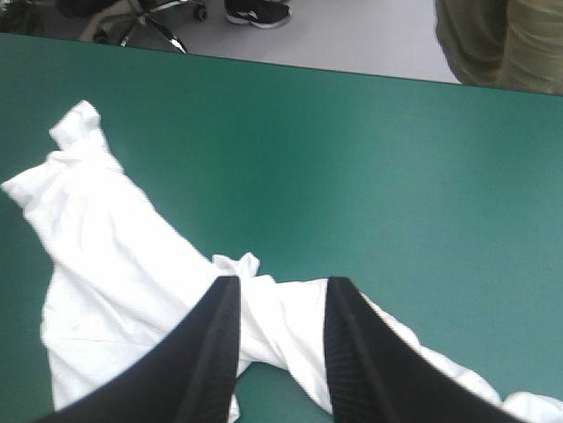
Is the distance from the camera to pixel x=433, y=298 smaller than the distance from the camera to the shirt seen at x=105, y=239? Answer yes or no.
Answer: yes
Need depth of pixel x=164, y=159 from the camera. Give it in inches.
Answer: 21.9 in
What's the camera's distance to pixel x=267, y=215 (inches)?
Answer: 19.3 in
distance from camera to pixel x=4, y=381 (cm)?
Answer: 45.4 cm
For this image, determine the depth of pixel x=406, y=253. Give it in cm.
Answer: 44.0 cm
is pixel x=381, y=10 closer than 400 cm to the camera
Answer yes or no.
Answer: yes
